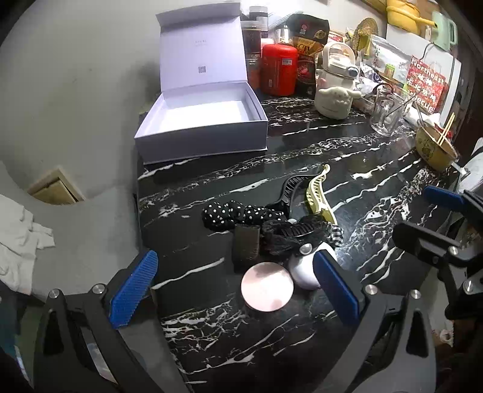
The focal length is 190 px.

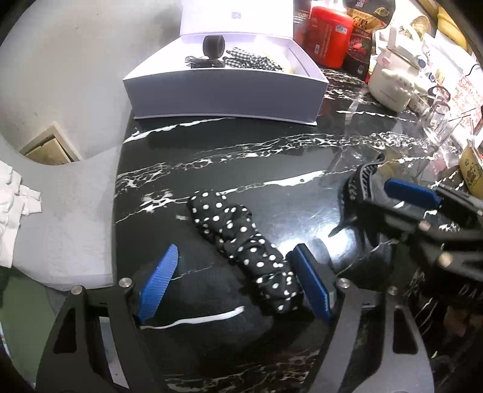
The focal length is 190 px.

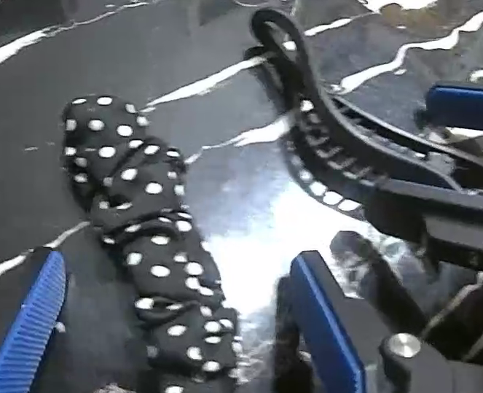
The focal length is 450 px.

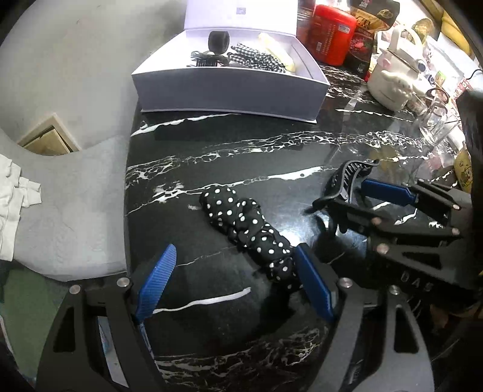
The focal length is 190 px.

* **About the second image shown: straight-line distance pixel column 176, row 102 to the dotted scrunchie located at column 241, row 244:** 163 mm
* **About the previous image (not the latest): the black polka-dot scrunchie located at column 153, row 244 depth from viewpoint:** 108 mm
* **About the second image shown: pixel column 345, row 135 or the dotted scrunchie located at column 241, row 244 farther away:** pixel column 345, row 135
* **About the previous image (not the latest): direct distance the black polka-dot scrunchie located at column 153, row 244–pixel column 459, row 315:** 103 mm
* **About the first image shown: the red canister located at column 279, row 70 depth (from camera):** 408 mm
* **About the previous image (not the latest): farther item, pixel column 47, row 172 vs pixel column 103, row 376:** pixel column 47, row 172
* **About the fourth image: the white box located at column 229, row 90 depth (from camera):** 176 mm
